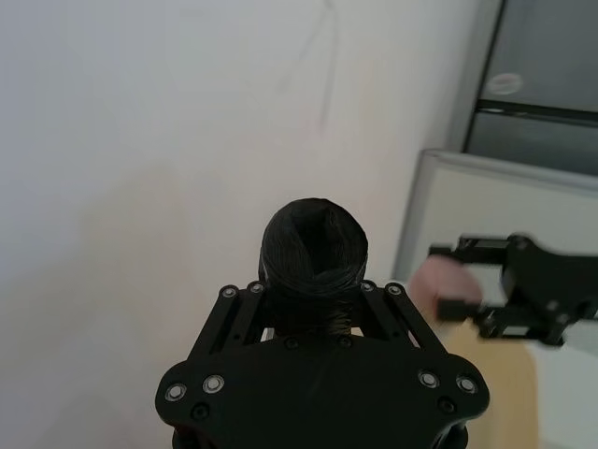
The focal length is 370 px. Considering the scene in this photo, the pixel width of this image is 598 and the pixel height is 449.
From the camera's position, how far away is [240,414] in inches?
3.74

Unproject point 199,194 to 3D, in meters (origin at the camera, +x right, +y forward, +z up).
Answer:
(-0.065, 0.241, 0.021)

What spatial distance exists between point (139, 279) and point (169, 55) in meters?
0.126

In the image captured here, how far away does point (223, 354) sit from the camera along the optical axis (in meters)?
0.114

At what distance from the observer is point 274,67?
265 millimetres

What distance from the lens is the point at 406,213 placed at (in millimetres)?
849

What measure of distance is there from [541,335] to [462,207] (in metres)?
0.611

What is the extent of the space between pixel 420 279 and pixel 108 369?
220mm

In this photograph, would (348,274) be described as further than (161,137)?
No

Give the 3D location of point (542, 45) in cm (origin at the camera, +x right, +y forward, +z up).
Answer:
(66.9, 99.6, 49.3)

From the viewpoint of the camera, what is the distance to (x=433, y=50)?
0.640 metres

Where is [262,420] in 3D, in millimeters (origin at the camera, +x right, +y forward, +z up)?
(-9, 93, -49)

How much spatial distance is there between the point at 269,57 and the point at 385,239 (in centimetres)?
54.1

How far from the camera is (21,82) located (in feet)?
0.451

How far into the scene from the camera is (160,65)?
0.186 m

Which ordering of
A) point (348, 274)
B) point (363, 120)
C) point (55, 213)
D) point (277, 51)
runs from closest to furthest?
point (348, 274) < point (55, 213) < point (277, 51) < point (363, 120)

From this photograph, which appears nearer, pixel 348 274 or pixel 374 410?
pixel 374 410

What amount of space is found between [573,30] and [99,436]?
1.289 m

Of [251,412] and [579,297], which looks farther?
[579,297]

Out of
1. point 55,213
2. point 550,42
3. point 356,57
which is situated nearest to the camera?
point 55,213

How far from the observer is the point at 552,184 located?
715 mm

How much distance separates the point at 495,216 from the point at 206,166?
2.358ft

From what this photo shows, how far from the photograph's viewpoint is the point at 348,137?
0.425 m
